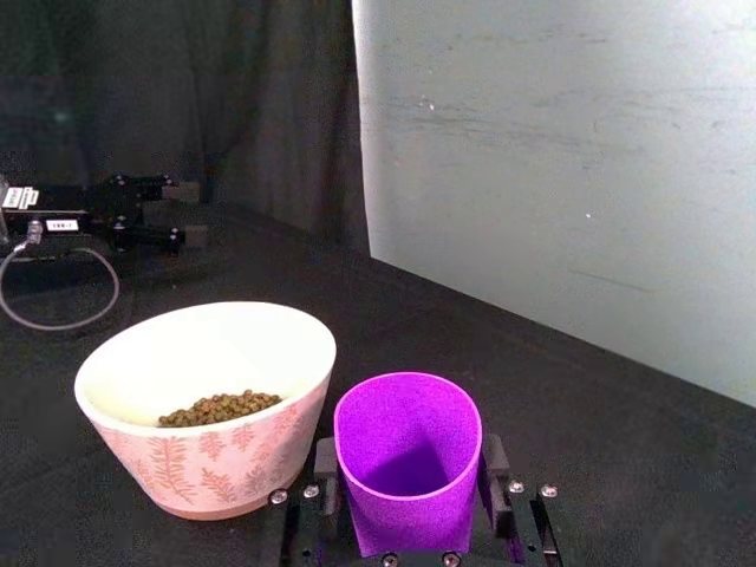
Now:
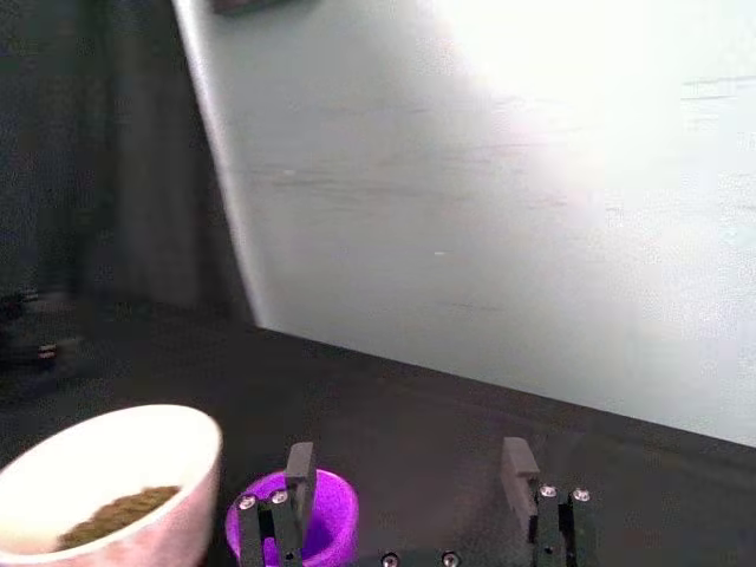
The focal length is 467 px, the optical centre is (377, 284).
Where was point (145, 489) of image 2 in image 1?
[248, 393]
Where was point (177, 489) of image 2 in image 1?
[281, 399]
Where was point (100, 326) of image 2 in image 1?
[226, 235]
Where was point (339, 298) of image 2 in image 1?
[460, 251]
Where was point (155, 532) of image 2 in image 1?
[255, 433]
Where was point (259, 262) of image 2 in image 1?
[382, 202]
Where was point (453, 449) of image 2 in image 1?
[593, 430]
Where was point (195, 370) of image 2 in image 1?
[309, 290]
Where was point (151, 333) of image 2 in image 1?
[271, 249]
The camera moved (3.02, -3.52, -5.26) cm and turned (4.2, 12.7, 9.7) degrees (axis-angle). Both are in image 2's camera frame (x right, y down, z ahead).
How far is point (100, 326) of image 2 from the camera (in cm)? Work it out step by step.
Same point in image 1: (226, 235)
Lens distortion: small
Without the rotation = (226, 235) rotated by (-4.2, -12.7, -9.7) degrees = (98, 304)
Parallax in y = 304 − 326 = -22 px
Pixels from centre = 304 − 284 = 20 px
Depth = (focal length × move down − pixels from centre × move ahead) / parallax = (467 × (-3.52) − 20 × (-5.26)) / (-22) = (-1643.84 − (-105.2)) / (-22) = -1538.64 / (-22) = 69.9 cm
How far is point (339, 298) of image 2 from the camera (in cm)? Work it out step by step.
Same point in image 1: (460, 251)
Lens distortion: small
Without the rotation = (460, 251) rotated by (-4.2, -12.7, -9.7) degrees = (352, 281)
Parallax in y = 281 − 298 = -17 px
Pixels from centre = 281 − 284 = -3 px
Depth = (focal length × move down − pixels from centre × move ahead) / parallax = (467 × (-3.52) − (-3) × (-5.26)) / (-17) = (-1643.84 − 15.78) / (-17) = -1659.62 / (-17) = 97.6 cm
